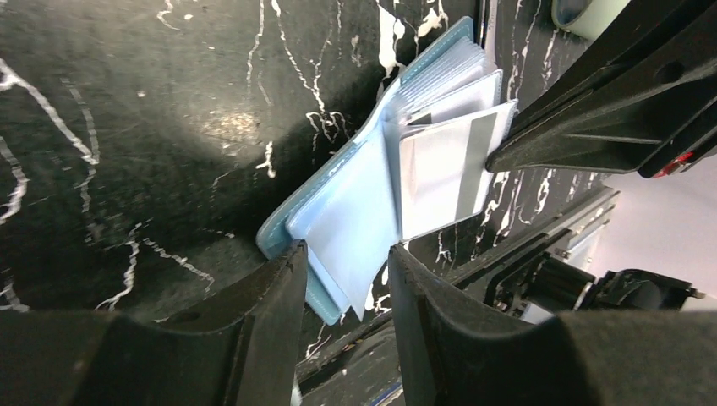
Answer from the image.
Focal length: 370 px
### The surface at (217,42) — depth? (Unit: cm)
12.8 centimetres

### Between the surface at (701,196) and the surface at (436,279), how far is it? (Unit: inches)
25.5 inches

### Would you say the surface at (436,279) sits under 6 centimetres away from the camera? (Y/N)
N

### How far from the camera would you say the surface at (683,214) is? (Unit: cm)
55.1 centimetres

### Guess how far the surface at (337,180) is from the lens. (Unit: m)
0.161 metres

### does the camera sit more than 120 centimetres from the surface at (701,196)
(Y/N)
N

